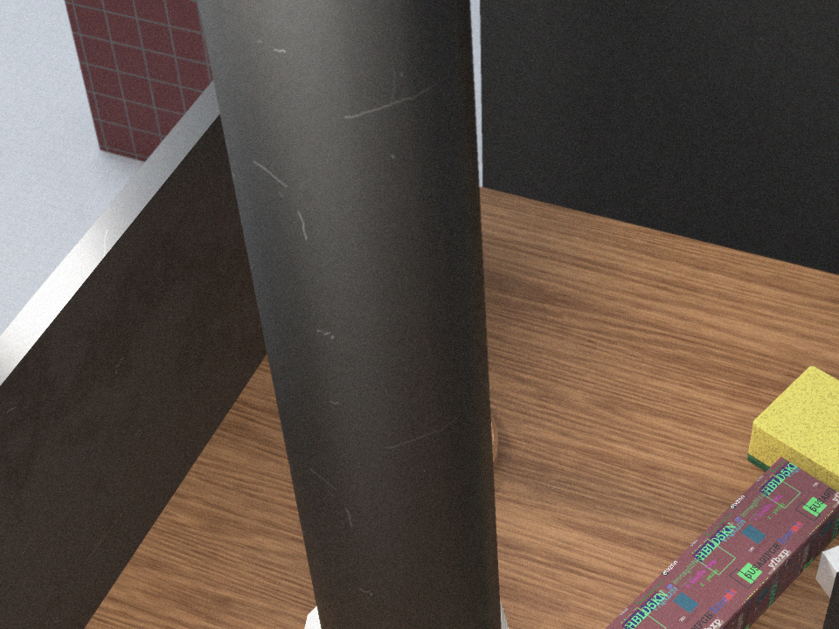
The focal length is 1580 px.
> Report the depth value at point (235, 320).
1.059 m
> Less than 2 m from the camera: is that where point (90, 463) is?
yes
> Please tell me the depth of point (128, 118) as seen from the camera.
2.490 m
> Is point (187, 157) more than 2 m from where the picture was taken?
no
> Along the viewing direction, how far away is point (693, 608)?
0.916 m
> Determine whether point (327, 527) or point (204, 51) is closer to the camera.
point (327, 527)
